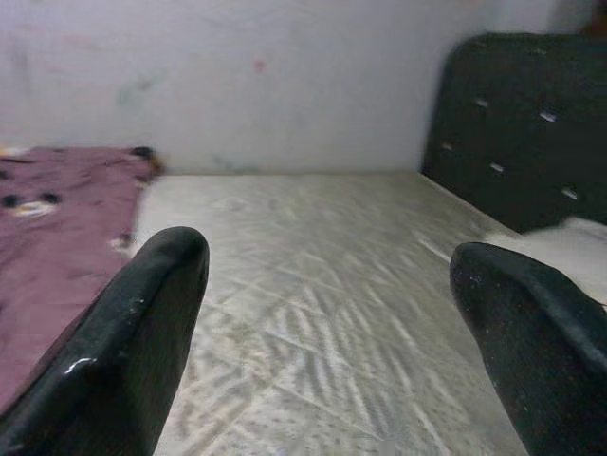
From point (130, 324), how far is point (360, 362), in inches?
It comes to 25.5 in.
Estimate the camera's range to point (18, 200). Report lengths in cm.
101.2 cm from the camera.
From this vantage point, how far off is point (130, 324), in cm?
Depth: 6.2 cm.
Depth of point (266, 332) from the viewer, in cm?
Approximately 70.9 cm.
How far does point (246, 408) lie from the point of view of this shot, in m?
About 0.561 m from the camera.
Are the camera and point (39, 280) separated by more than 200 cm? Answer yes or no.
no
